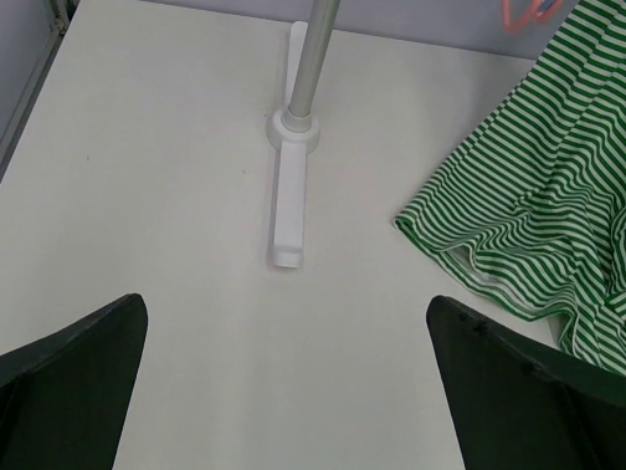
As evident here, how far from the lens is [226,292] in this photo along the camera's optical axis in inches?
18.43

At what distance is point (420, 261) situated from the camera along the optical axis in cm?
52.3

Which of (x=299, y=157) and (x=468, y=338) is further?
(x=299, y=157)

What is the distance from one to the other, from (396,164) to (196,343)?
0.316 metres

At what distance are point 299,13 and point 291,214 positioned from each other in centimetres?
34.3

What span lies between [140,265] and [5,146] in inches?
9.09

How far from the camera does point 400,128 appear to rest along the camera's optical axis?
0.622 metres

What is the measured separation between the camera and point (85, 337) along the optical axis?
10.5cm

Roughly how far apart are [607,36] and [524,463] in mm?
533

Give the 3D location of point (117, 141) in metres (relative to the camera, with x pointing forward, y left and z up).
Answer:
(0.540, 0.221, 0.106)

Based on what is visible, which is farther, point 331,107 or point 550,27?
point 550,27

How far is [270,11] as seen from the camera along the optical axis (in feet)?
2.248

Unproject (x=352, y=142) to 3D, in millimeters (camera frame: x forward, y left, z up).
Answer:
(597, -47, 113)

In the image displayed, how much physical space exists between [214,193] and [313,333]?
0.188 metres

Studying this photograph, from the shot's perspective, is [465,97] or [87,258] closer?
[87,258]

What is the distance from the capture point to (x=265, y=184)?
541mm

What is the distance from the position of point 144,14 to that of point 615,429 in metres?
0.728

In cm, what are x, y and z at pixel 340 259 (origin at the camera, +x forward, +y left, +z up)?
(50.9, -2.9, -2.6)

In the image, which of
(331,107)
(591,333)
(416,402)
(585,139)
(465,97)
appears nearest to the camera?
(416,402)

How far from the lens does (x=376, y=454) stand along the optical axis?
413mm

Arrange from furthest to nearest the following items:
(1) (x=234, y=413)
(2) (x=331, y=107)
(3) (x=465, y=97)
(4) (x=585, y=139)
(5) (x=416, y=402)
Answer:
(3) (x=465, y=97) → (2) (x=331, y=107) → (4) (x=585, y=139) → (5) (x=416, y=402) → (1) (x=234, y=413)

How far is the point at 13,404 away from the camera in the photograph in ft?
0.254

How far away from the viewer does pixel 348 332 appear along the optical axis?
18.40 inches
